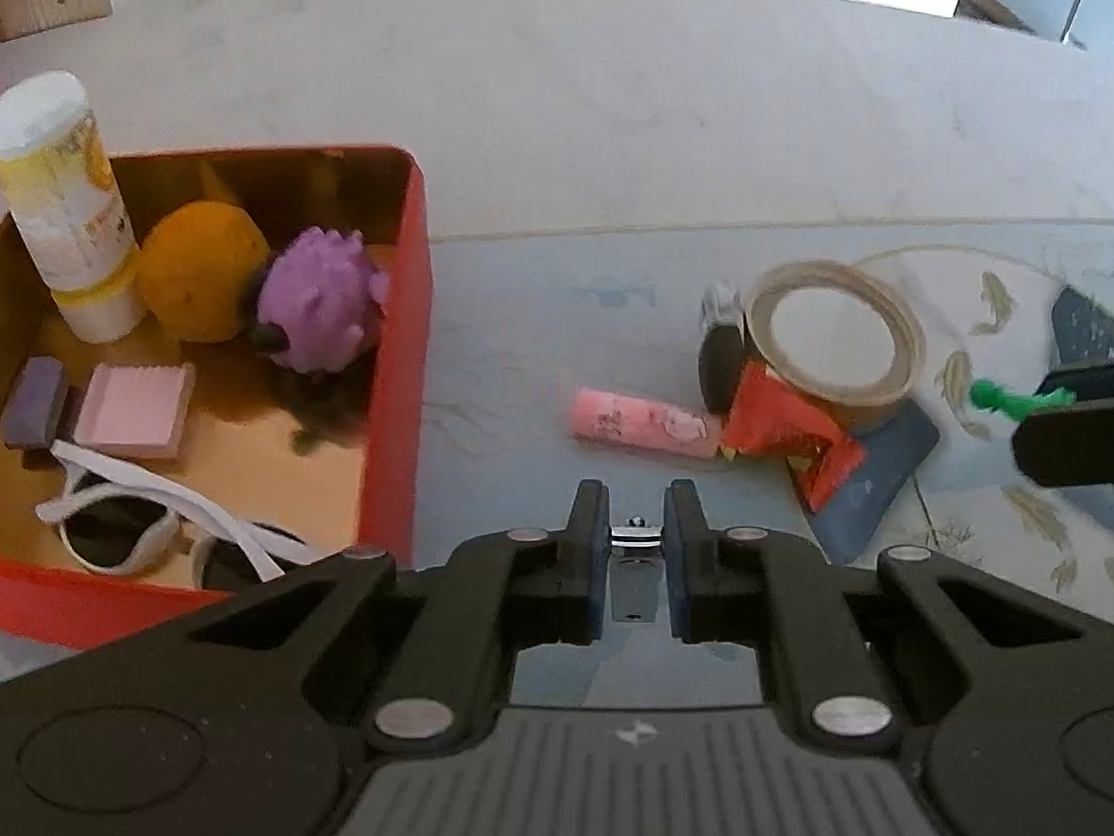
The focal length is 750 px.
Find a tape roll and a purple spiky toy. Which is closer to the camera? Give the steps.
Tape roll: pixel (827, 351), depth: about 28.4 cm
Purple spiky toy: pixel (323, 297), depth: about 23.2 cm
Compare the depths: 23.2 < 28.4
Answer: purple spiky toy
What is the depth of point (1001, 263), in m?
0.368
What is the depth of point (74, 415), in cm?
22.9
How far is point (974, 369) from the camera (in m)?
0.313
